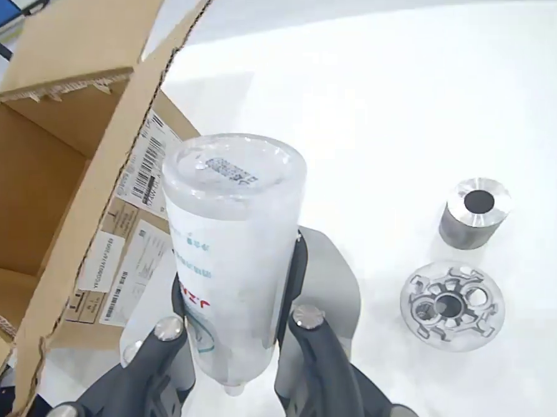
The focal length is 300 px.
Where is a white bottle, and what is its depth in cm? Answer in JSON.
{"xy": [231, 189], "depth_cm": 7.3}
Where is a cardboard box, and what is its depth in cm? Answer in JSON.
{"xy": [4, 184], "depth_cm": 43.2}
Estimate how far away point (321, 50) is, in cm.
36.7
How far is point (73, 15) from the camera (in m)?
0.339
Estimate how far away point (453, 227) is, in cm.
21.6
